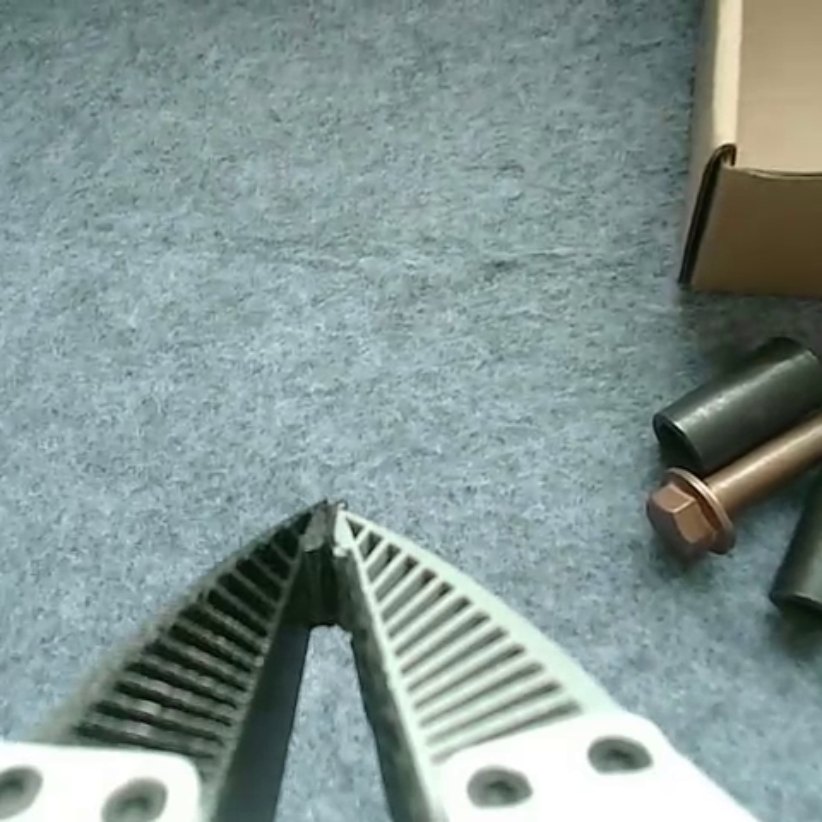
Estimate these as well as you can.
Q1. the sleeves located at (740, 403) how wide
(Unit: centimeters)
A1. 1.7 centimeters

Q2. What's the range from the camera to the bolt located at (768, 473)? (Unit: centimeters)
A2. 16.6 centimeters

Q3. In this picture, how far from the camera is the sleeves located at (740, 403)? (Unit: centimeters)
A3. 16.8 centimeters

